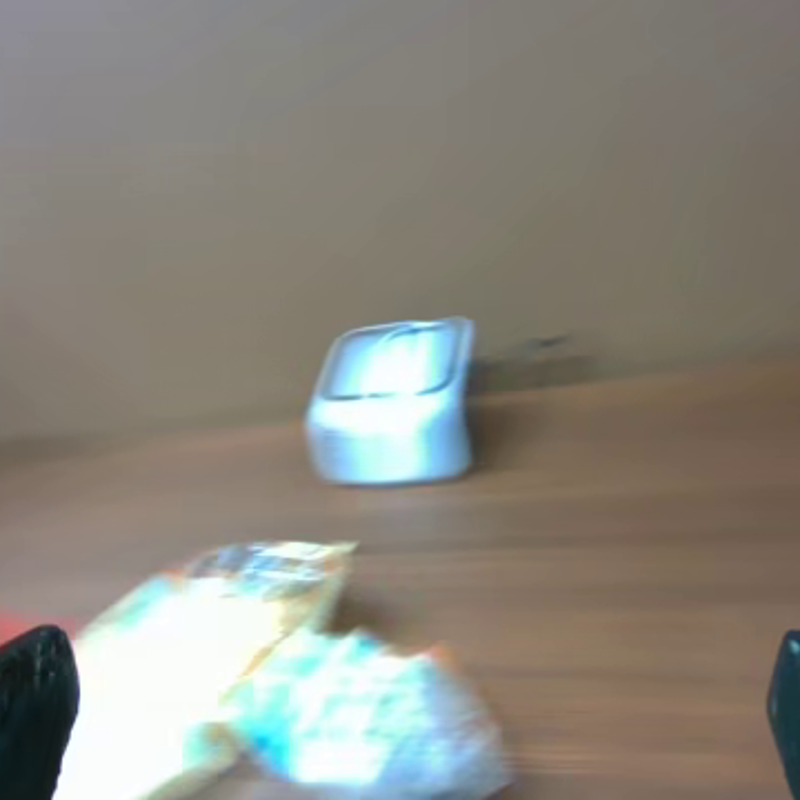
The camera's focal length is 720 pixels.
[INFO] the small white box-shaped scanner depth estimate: 53.9 cm
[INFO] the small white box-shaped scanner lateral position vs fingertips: left 2.9 cm
